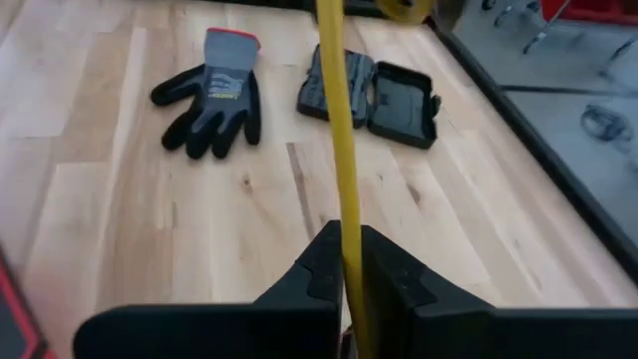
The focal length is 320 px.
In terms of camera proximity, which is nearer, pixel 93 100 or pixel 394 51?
pixel 93 100

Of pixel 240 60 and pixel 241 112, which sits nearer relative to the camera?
pixel 241 112

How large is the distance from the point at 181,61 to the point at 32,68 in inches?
6.24

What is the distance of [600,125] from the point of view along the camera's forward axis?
2177 millimetres

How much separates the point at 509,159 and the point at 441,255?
0.219 meters

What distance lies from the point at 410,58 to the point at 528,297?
1.365ft

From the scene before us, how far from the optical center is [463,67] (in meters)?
0.586

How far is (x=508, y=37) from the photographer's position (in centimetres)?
275.8

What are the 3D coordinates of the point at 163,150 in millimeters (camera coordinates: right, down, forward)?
(-162, -33, 333)

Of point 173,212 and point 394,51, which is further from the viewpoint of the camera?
point 394,51

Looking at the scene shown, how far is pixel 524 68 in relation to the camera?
2.470m

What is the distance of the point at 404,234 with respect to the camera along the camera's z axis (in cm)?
33.4

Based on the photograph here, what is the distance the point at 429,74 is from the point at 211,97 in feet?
1.194

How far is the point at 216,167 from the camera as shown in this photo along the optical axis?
0.335 meters

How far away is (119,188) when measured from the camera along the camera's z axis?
0.296 meters

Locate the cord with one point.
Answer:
(341, 140)

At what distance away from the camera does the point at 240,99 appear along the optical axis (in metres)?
0.384

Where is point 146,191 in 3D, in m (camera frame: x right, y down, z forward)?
(-0.163, 0.009, 0.301)
